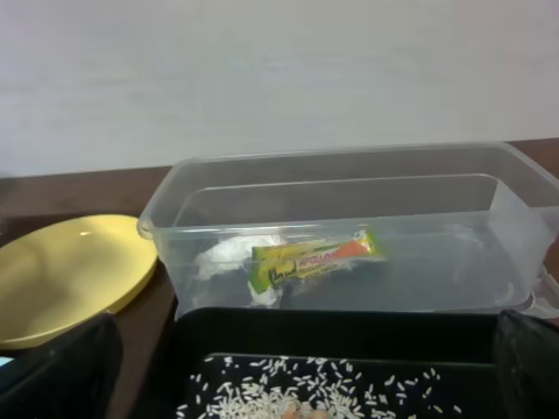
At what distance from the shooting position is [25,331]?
1.080 ft

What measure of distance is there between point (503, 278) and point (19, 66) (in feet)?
2.18

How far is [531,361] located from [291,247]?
23.9 cm

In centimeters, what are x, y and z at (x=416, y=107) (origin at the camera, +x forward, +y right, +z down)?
(56.5, 20.9, -15.6)

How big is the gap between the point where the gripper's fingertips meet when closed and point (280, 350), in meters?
0.20

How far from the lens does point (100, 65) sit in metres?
0.55

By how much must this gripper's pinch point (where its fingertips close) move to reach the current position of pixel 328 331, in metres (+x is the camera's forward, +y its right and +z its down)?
(0.174, 0.031, 0.052)

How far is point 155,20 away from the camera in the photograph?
0.52 m

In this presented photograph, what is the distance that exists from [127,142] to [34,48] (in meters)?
0.17

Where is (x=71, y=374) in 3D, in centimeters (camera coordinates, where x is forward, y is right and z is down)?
(7.9, -4.3, 3.4)

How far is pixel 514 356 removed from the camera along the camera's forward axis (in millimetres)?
83

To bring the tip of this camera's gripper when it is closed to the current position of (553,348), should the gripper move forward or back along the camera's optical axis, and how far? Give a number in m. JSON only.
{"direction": "back", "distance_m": 0.025}

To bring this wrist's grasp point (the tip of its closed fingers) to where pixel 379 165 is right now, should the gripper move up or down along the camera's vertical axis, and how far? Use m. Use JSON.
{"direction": "up", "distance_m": 0.077}

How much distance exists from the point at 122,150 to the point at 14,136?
16.6 cm

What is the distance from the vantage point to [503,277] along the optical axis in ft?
1.00

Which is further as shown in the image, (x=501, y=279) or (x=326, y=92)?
(x=326, y=92)

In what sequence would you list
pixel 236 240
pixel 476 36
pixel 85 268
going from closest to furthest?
pixel 236 240
pixel 85 268
pixel 476 36

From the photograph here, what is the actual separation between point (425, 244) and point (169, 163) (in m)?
0.43

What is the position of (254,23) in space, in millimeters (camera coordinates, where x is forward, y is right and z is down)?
(513, -34, -253)

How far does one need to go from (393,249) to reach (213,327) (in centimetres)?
18.6

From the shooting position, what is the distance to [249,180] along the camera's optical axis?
1.226 feet

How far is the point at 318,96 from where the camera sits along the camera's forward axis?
22.10 inches

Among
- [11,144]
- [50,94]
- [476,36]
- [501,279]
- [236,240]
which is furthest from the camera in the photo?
[11,144]

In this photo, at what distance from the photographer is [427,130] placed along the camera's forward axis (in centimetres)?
58.3

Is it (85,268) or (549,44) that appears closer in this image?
(85,268)

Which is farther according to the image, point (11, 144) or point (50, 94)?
point (11, 144)

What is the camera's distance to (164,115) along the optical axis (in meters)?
0.58
